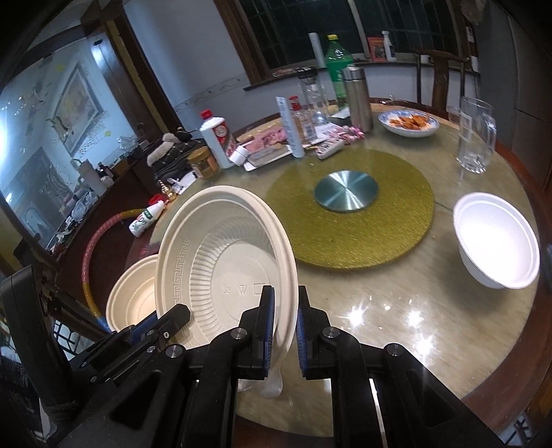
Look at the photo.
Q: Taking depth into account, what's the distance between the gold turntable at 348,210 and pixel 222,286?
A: approx. 25.3 cm
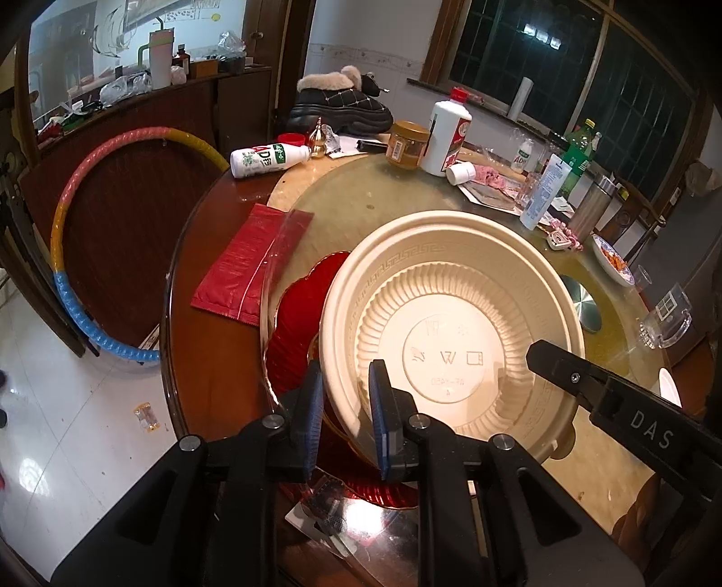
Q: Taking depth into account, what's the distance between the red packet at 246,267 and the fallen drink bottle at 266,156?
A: approx. 23.5 cm
